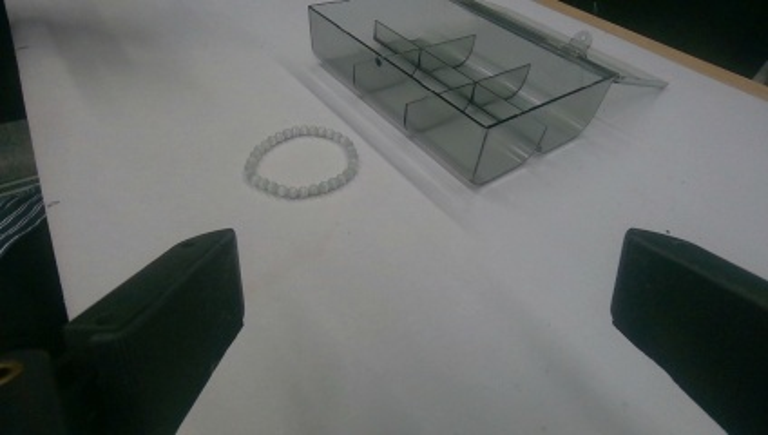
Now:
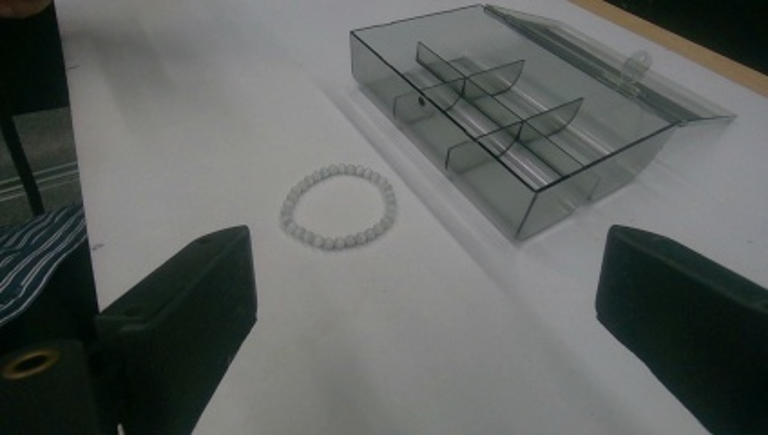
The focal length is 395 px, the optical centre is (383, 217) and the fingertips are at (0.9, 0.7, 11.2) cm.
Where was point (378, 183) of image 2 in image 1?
[340, 142]
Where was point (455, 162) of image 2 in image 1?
[414, 120]
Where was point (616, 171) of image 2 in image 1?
[562, 124]
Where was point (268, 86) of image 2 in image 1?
[230, 63]
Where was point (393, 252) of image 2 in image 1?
[356, 199]
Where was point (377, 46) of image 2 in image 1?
[334, 17]
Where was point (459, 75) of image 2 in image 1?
[414, 47]
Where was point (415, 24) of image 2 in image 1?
[371, 3]
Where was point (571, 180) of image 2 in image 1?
[517, 122]
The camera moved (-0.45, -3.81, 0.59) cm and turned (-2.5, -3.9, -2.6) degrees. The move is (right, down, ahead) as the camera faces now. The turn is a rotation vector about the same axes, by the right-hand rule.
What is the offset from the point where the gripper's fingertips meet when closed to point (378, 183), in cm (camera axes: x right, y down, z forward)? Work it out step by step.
Same point in image 1: (340, 142)
Lens distortion: small
Without the rotation = (340, 142) rotated by (2.5, 3.9, 2.6) degrees = (371, 123)
Shift in y = 123 - 183 = -60 px
Pixels from centre = 123 - 217 = -94 px
Depth = (focal length · move down - pixels from centre · move ahead) / shift = (395 · (-3.81) - (-94) · 0.59) / (-60) = (-1504.95 - (-55.46)) / (-60) = -1449.49 / (-60) = 24.2 cm
Right of the camera = (x - centre x) · depth / focal length = (378 - 383) · 24.2 / 395 = -0.3 cm
Down from the camera = (y - centre y) · depth / focal length = (183 - 217) · 24.2 / 395 = -2.1 cm
From the fingertips = (right, down, depth) - fingertips = (-0.3, -2.1, 24.2) - (0.9, 0.7, 11.2) = (-1.2, -2.8, 13.0) cm
Is that point where the fingertips would close? no
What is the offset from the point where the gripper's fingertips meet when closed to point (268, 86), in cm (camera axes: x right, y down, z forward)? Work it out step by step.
Same point in image 1: (230, 63)
Lens distortion: small
Without the rotation = (230, 63) rotated by (2.5, 3.9, 2.6) degrees = (265, 40)
Shift in y = 40 - 86 = -46 px
Pixels from centre = 40 - 217 = -177 px
Depth = (focal length · move down - pixels from centre · move ahead) / shift = (395 · (-3.81) - (-177) · 0.59) / (-46) = (-1504.95 - (-104.43)) / (-46) = -1400.52 / (-46) = 30.4 cm
Right of the camera = (x - centre x) · depth / focal length = (268 - 383) · 30.4 / 395 = -8.9 cm
Down from the camera = (y - centre y) · depth / focal length = (86 - 217) · 30.4 / 395 = -10.1 cm
From the fingertips = (right, down, depth) - fingertips = (-8.9, -10.1, 30.4) - (0.9, 0.7, 11.2) = (-9.8, -10.8, 19.2) cm
Is that point where the fingertips would close? no
